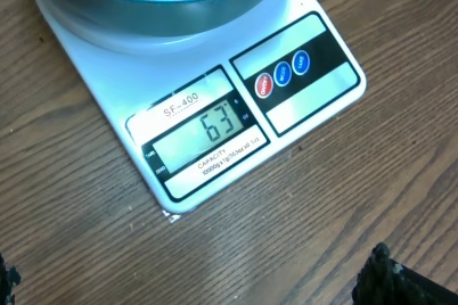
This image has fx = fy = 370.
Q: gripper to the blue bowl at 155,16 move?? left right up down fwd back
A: left 1.4 centimeters, up 5.1 centimeters and forward 9.2 centimeters
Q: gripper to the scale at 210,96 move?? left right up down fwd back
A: right 1.2 centimeters, up 0.0 centimeters and forward 13.9 centimeters
